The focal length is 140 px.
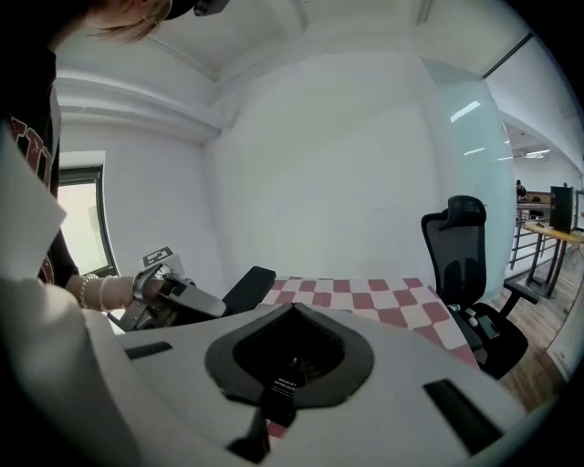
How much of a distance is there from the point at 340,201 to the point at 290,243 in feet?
1.810

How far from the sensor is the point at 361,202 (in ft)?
3.101

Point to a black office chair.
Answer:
(470,264)

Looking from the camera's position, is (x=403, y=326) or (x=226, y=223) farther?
(x=226, y=223)

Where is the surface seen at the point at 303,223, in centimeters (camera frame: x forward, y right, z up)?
(112.6, 7.3, 7.7)

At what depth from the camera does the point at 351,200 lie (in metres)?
0.966

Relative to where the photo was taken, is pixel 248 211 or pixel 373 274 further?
pixel 248 211

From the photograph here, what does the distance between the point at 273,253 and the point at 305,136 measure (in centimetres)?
104.6

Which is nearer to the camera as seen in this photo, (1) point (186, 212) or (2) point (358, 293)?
(2) point (358, 293)

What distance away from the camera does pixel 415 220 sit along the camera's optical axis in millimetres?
837

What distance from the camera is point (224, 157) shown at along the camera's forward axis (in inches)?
48.44

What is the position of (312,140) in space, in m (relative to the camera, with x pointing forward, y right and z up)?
(0.941, 0.139, 0.720)

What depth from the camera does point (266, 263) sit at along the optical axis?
1.342m

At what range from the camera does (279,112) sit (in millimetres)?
955

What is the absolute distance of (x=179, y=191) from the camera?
3.629 ft

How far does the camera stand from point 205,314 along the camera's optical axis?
0.128m

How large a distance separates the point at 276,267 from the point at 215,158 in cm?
133.6

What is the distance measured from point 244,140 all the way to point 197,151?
2.142 feet
